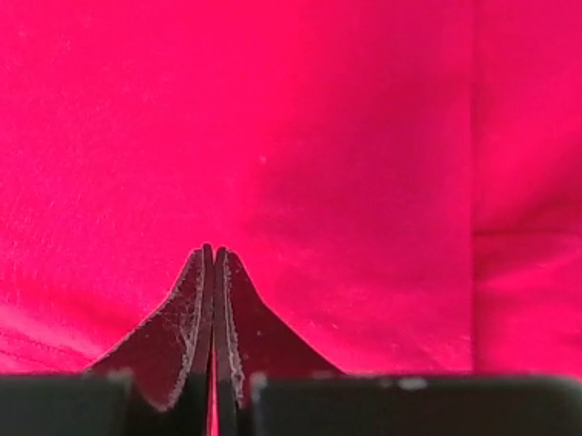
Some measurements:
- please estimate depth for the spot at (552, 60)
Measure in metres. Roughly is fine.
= 0.13
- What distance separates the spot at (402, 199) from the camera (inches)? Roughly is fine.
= 6
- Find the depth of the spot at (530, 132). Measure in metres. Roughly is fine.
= 0.14
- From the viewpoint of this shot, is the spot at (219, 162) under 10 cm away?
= no
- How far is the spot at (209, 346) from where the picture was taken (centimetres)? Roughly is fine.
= 9
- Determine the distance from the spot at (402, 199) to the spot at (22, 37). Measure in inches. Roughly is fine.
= 4
